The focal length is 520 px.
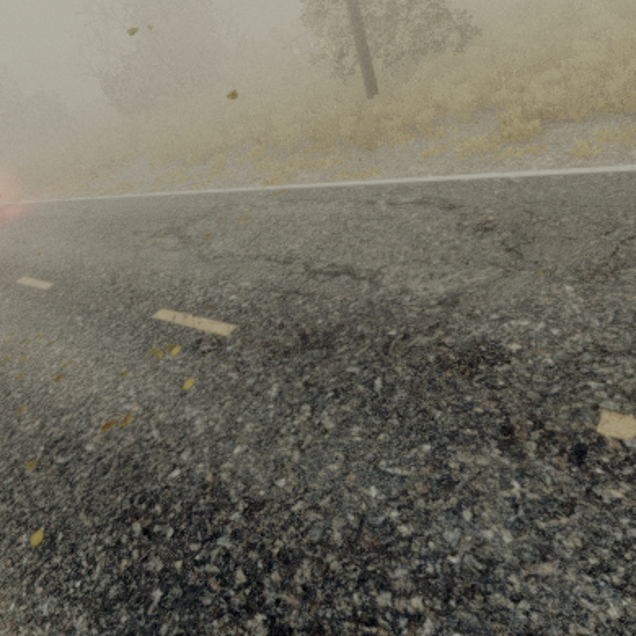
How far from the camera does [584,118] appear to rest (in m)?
7.49

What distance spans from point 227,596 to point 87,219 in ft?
35.3

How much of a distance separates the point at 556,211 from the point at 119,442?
4832mm

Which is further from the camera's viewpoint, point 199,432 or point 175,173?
point 175,173

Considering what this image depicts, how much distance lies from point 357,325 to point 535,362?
5.24 ft

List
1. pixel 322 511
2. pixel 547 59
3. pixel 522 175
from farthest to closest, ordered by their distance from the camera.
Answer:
pixel 547 59 → pixel 522 175 → pixel 322 511

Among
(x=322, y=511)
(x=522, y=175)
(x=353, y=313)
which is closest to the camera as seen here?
(x=322, y=511)

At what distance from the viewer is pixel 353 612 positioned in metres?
3.05

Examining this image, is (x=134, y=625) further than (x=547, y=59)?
No

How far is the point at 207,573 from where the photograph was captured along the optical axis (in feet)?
11.6

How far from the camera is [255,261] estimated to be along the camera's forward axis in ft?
22.4

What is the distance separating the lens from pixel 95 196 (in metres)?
14.2

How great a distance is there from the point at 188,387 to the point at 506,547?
3.08 m

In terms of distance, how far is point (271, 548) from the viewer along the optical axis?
3500mm

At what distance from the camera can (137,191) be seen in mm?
13338

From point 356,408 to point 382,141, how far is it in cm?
685

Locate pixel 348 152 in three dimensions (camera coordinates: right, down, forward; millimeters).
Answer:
(587, -3293, 9967)

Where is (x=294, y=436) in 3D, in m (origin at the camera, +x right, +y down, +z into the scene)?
(-0.19, 0.87, 4.15)

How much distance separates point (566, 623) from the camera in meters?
2.69

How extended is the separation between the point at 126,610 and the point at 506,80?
10.4 meters

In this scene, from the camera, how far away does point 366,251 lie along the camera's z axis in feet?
19.8

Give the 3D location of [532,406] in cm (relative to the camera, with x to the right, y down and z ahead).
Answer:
(138, 54, 362)

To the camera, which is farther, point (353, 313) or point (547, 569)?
point (353, 313)
